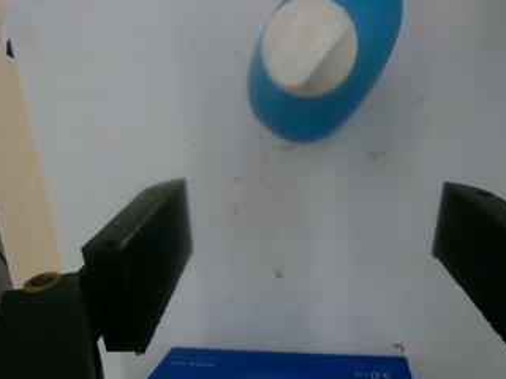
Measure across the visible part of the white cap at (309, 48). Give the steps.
Real span ~ 3.1 cm
Edges: (263, 48), (356, 48)
Span in pixels = 356 - 263 = 93 px
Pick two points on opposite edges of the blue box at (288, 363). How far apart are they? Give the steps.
Real span ~ 24.2 cm
Edges: (160, 363), (407, 363)
Span in pixels = 407 - 160 = 247 px
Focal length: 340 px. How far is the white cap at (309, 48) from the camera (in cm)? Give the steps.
Distance from the camera = focal length * real span / span in pixels = 340 * 3.1 / 93 = 11.3 cm
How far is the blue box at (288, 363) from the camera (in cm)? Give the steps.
Distance from the camera = focal length * real span / span in pixels = 340 * 24.2 / 247 = 33.3 cm
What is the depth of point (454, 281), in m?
0.309
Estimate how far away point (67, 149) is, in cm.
34.8
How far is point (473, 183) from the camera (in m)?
0.292
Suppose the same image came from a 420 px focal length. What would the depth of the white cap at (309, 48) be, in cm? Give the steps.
Distance from the camera = focal length * real span / span in pixels = 420 * 3.1 / 93 = 14.0 cm
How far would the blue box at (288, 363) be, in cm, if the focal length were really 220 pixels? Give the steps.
Distance from the camera = focal length * real span / span in pixels = 220 * 24.2 / 247 = 21.6 cm
